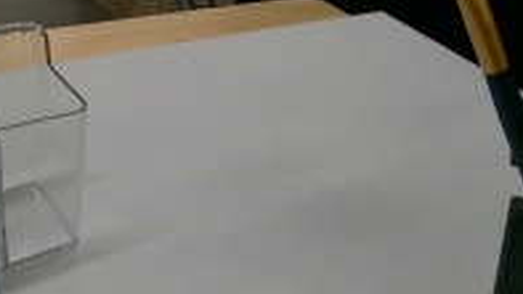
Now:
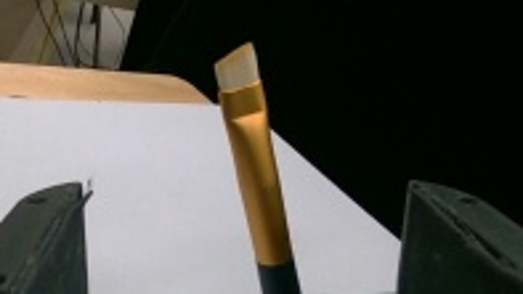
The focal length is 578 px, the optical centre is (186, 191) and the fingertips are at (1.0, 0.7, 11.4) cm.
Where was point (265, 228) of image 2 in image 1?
[486, 47]
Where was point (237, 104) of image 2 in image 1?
out of view
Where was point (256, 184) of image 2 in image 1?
[478, 23]
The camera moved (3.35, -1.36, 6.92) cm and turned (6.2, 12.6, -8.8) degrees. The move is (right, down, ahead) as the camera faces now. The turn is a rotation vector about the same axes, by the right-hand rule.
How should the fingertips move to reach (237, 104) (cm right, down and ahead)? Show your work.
Same point in image 1: out of view, so can't triangulate
Depth ≈ 11.3 cm
Right of the camera = (x − centre x) × depth / focal length = (237 − 186) × 11.3 / 578 = 1.0 cm
Down from the camera = (y − centre y) × depth / focal length = (104 − 191) × 11.3 / 578 = -1.7 cm
Offset = (right, down, depth) − fingertips = (1.0, -1.7, 11.3) − (1.0, 0.7, 11.4) = (0.0, -2.4, -0.1) cm
If I closed now, would that point be between the fingertips? no
